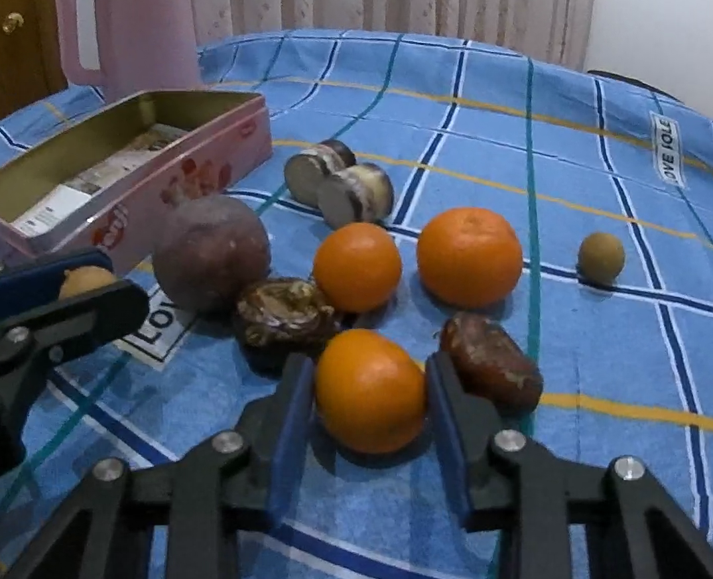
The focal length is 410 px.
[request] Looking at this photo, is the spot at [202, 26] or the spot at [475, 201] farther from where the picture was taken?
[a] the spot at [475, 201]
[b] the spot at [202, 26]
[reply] b
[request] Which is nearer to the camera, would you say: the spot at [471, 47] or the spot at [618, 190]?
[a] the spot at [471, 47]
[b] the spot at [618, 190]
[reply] b
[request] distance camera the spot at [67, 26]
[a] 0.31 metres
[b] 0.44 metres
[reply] a
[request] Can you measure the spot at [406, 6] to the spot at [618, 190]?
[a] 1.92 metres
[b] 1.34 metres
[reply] b
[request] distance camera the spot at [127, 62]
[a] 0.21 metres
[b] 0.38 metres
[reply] b
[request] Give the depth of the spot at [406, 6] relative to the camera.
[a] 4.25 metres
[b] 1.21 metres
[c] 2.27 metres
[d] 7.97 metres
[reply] b
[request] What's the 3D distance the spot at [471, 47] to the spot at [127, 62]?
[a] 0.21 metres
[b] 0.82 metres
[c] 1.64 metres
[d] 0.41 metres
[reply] d
